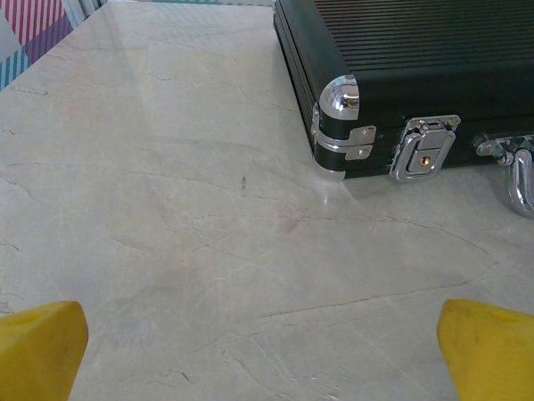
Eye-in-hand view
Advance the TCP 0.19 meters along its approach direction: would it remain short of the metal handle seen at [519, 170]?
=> Nope.
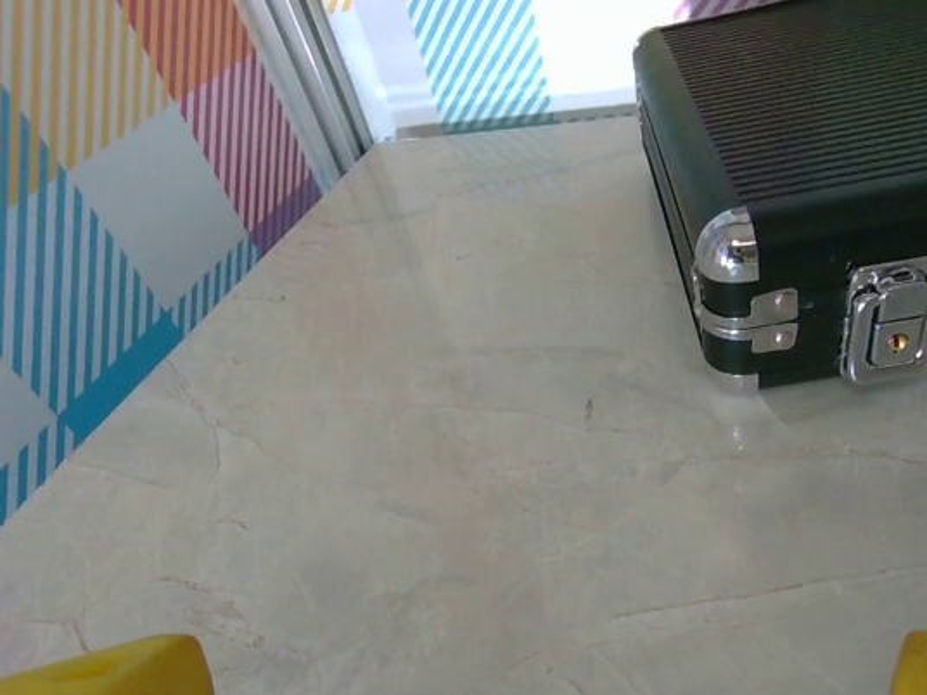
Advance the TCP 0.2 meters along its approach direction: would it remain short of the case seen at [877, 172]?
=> Nope.
